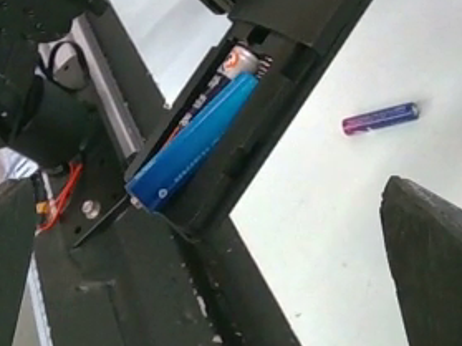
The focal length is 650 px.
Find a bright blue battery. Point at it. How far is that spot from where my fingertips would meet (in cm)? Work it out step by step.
Where the fingertips would meet: at (207, 191), depth ~ 14.9 cm
Bright blue battery: at (166, 173), depth ~ 16.0 cm
Ahead = object depth - fingertip depth = 16.0 - 14.9 = 1.1 cm
Right of the fingertips ~ -1.0 cm
Down from the fingertips ~ -0.3 cm
Straight-line distance = sqrt(ahead**2 + right**2 + down**2) = sqrt(1.1**2 + (-1.0)**2 + (-0.3)**2) = 1.5 cm
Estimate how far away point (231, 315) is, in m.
0.387
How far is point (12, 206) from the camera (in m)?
0.131
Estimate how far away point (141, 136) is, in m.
0.524
